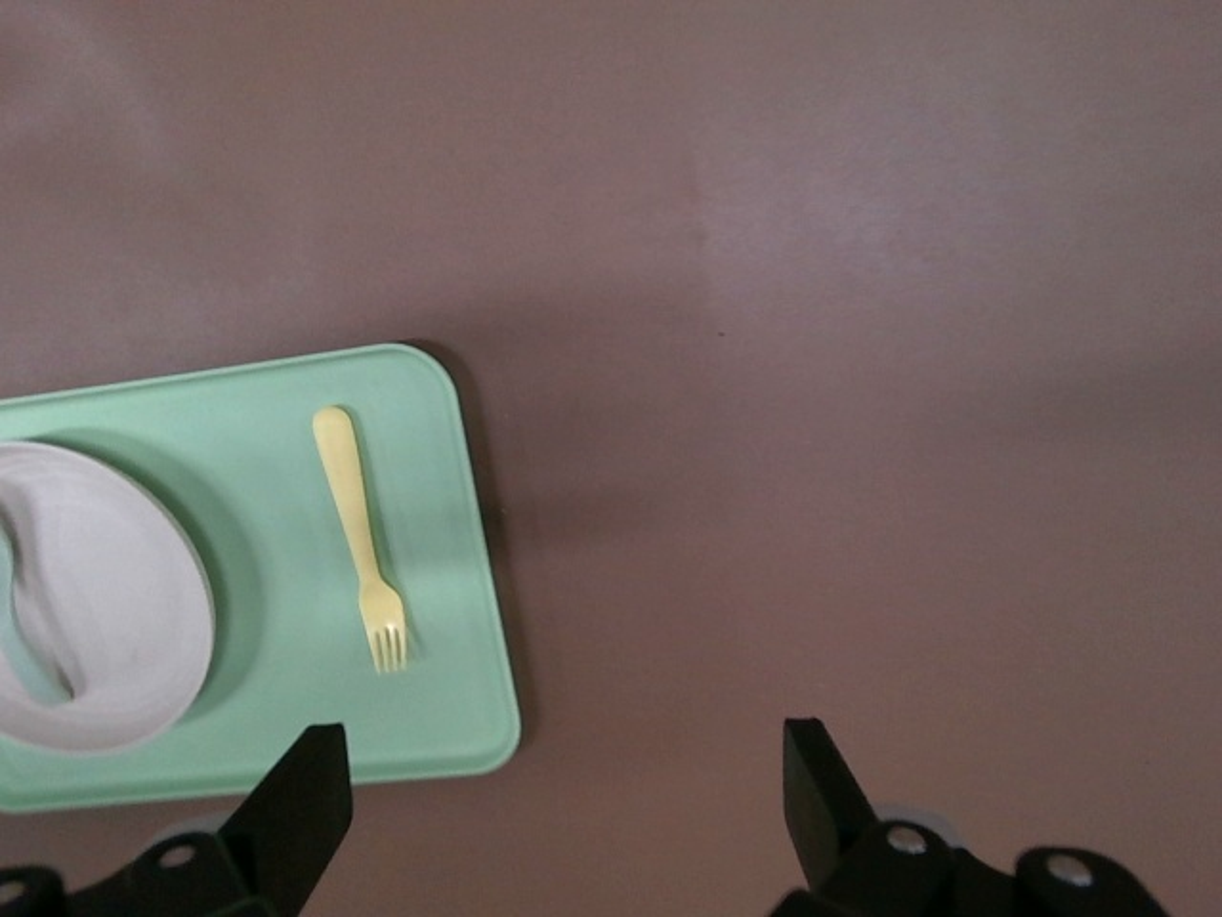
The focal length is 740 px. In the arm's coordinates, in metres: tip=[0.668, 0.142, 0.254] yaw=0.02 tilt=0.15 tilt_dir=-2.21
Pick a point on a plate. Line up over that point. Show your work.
Plate: pixel (111, 602)
Spot straight below the gripper: (634, 462)
Error right in the image ≈ -0.320 m
Error up in the image ≈ -0.090 m
Image right, in the arm's axes = (cos(yaw), sin(yaw)) = (cos(0.02), sin(0.02)) = (1.000, 0.020)
Image up, in the arm's axes = (-sin(yaw), cos(yaw)) = (-0.020, 1.000)
Move = error right × image right + error up × image up = -0.320 × (1.000, 0.020) + (-0.090) × (-0.020, 1.000) = (-0.318, -0.096) m
New position = tip + move = (0.668, 0.142) + (-0.318, -0.096) = (0.350, 0.046) m
Distance to move = √((-0.318)² + (-0.096)²) = 0.332 m
Already lined up (within 0.02 m)? 0.332 ≥ 0.02, so no
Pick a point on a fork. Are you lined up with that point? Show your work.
Fork: pixel (384, 619)
Spot straight below the gripper: (634, 462)
Error right in the image ≈ -0.148 m
Error up in the image ≈ -0.096 m
Image right, in the arm's axes = (cos(yaw), sin(yaw)) = (cos(0.02), sin(0.02)) = (1.000, 0.020)
Image up, in the arm's axes = (-sin(yaw), cos(yaw)) = (-0.020, 1.000)
Move = error right × image right + error up × image up = -0.148 × (1.000, 0.020) + (-0.096) × (-0.020, 1.000) = (-0.146, -0.099) m
New position = tip + move = (0.668, 0.142) + (-0.146, -0.099) = (0.522, 0.043) m
Distance to move = √((-0.146)² + (-0.099)²) = 0.176 m
Lined up (within 0.02 m)? 0.176 ≥ 0.02, so no
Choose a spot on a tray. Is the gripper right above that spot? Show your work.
Tray: pixel (218, 440)
Spot straight below the gripper: (634, 462)
Error right in the image ≈ -0.237 m
Error up in the image ≈ 0.012 m
Image right, in the arm's axes = (cos(yaw), sin(yaw)) = (cos(0.02), sin(0.02)) = (1.000, 0.020)
Image up, in the arm's axes = (-sin(yaw), cos(yaw)) = (-0.020, 1.000)
Move = error right × image right + error up × image up = -0.237 × (1.000, 0.020) + 0.012 × (-0.020, 1.000) = (-0.237, 0.007) m
New position = tip + move = (0.668, 0.142) + (-0.237, 0.007) = (0.431, 0.149) m
Distance to move = √((-0.237)² + 0.007²) = 0.237 m
Lined up (within 0.02 m)? 0.237 ≥ 0.02, so no
